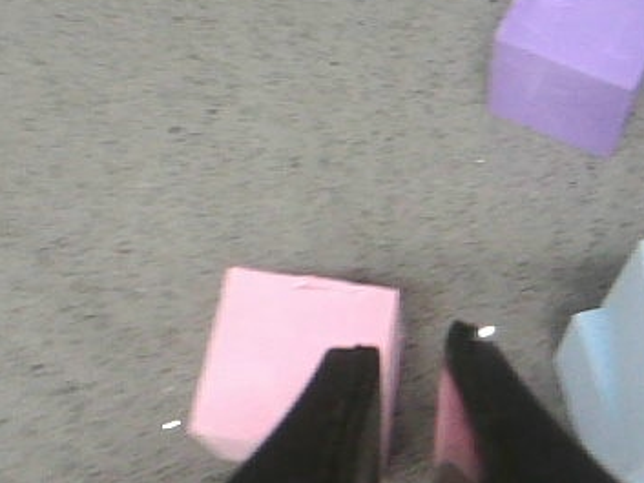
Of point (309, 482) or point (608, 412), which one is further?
point (608, 412)

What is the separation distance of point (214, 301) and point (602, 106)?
180mm

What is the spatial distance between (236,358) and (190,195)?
11.5 cm

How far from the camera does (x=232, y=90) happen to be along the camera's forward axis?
1.389 ft

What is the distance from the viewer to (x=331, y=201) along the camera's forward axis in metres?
0.396

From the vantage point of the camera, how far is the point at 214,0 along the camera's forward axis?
0.444m

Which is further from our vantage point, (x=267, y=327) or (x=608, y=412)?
(x=267, y=327)

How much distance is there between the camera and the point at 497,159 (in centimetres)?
39.5

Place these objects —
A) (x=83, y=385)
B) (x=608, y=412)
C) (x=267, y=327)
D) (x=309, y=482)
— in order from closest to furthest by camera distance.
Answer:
(x=309, y=482) → (x=608, y=412) → (x=267, y=327) → (x=83, y=385)

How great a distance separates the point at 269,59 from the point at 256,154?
0.051 meters

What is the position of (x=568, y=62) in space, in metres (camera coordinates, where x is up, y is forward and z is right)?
(0.070, 0.341, 0.096)

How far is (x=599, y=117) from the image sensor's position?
360 mm

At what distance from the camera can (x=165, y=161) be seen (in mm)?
413

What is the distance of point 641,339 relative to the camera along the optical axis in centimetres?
25.0

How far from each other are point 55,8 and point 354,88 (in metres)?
0.155

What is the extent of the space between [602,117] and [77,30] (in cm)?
25.4

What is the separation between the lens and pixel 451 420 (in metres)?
0.107

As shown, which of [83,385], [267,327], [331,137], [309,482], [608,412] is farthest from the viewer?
[331,137]

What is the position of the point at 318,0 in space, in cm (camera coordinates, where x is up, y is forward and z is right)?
(11.9, 43.8, -0.2)

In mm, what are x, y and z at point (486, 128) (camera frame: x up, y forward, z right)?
(52, 402, 75)

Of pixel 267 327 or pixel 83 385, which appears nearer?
pixel 267 327

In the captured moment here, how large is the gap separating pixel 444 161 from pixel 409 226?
0.036 metres

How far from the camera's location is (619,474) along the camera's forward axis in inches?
11.12
